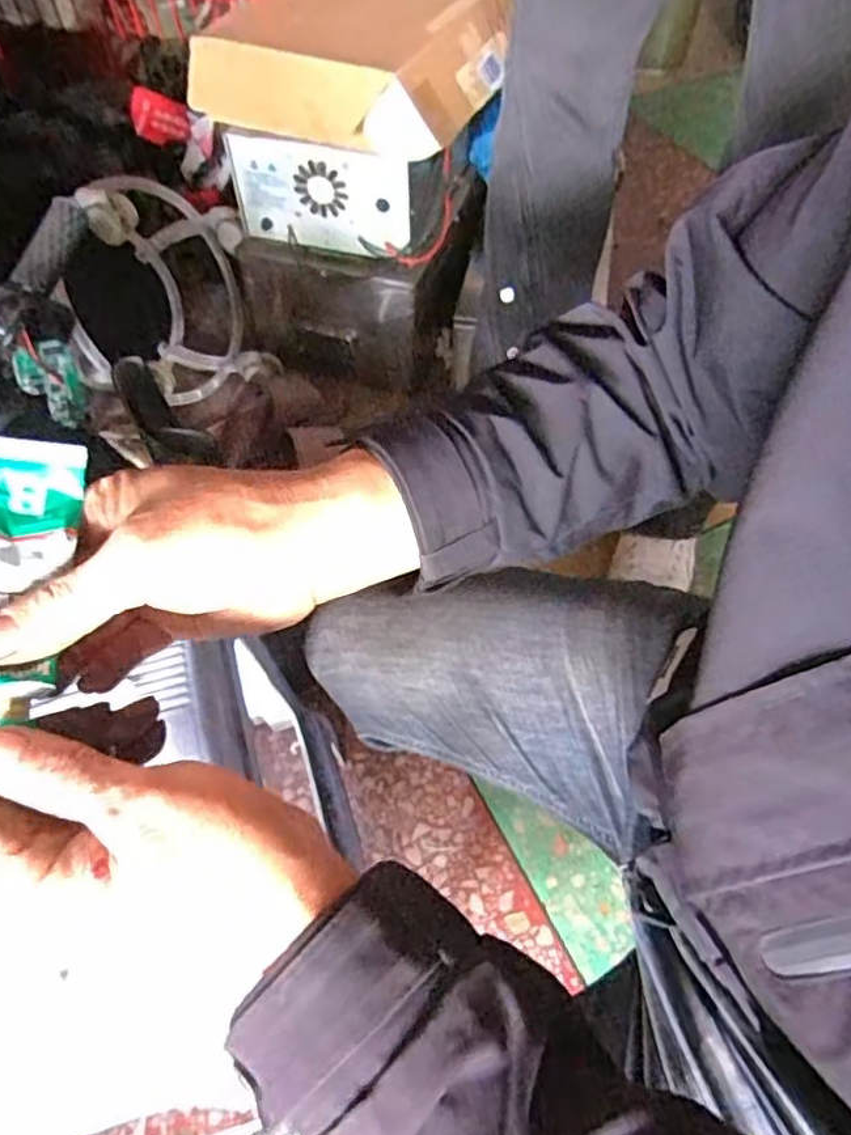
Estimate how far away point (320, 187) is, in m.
0.905
